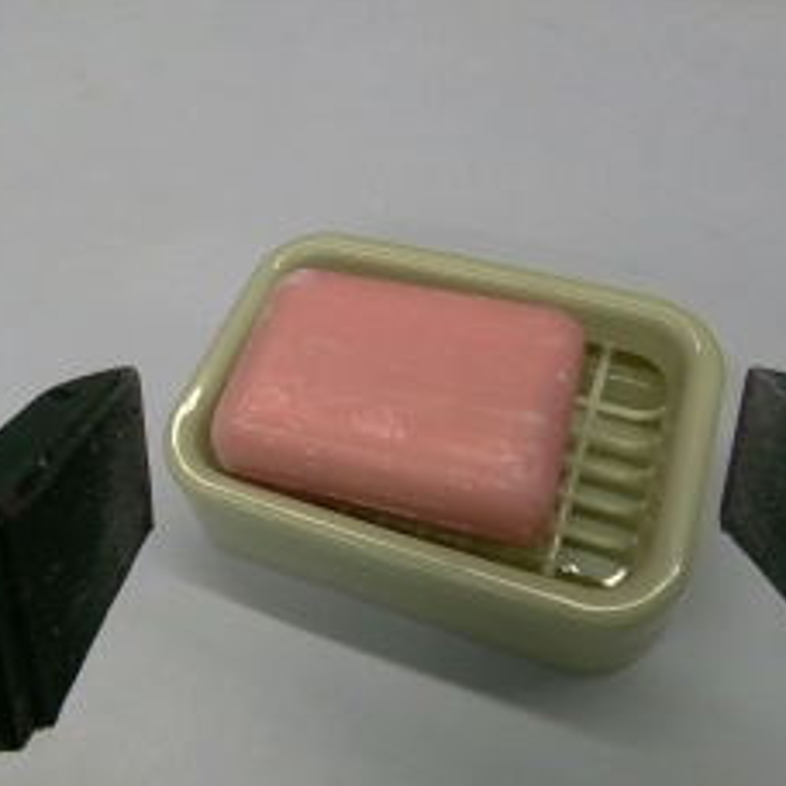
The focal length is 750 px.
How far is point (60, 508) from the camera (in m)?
0.075
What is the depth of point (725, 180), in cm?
24.3
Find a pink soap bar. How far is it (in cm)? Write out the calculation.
Position in the image: (398, 401)
Endpoints: (235, 367), (566, 433)
Span in the image = sqrt((566 - 235)^2 + (433 - 367)^2) = 338 px
Physical span ≈ 7.5 cm
Depth = focal length * physical span / span in the image = 750 * 7.5 / 338 = 16.6 cm
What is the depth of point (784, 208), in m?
0.234
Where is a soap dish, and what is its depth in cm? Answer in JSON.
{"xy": [567, 598], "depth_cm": 14.7}
